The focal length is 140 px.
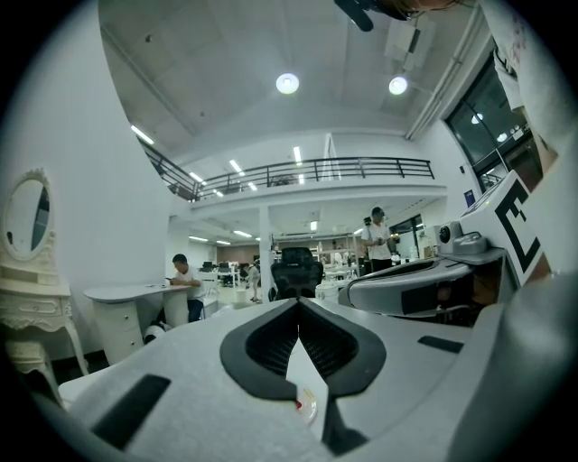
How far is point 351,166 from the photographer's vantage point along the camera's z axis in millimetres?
3681

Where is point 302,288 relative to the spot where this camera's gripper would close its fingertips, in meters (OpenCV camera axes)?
(0.076, 0.509, 1.176)

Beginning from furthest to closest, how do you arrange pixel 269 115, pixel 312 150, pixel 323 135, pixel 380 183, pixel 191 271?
pixel 312 150 → pixel 323 135 → pixel 269 115 → pixel 380 183 → pixel 191 271

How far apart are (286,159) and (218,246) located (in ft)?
18.823

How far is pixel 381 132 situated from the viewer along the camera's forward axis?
3739 mm

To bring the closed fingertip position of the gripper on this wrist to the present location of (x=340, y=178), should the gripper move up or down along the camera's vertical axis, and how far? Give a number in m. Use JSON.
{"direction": "up", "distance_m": 1.626}

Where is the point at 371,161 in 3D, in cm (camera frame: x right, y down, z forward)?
(238.8, -213.4, 358.6)

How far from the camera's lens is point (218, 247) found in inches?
267.47

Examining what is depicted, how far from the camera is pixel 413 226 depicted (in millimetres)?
4850

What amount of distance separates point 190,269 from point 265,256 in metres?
1.719

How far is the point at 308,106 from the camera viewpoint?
3432 millimetres

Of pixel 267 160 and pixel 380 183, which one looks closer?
pixel 380 183

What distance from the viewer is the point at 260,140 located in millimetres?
4273

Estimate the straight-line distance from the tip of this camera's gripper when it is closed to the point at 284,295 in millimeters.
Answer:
1369

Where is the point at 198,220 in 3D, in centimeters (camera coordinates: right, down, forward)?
(-332.3, -37.8, 419.4)

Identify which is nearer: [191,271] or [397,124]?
[191,271]

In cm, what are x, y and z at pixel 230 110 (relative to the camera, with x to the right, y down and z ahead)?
(-205.5, -397.1, 336.2)

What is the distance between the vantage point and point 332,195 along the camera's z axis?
3.313 meters

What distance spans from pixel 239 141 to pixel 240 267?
562.3 centimetres

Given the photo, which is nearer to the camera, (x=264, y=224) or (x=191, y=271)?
(x=191, y=271)

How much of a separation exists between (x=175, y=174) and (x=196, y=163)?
280.3 centimetres

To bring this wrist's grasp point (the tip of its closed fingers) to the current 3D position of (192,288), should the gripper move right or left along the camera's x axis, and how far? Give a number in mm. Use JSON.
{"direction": "left", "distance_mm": 1293}

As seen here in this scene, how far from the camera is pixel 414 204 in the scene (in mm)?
3940

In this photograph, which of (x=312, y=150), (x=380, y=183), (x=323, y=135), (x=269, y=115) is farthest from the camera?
(x=312, y=150)

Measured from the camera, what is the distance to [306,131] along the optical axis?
4009 millimetres

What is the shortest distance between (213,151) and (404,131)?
726.7 centimetres

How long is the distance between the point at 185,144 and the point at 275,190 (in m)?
4.786
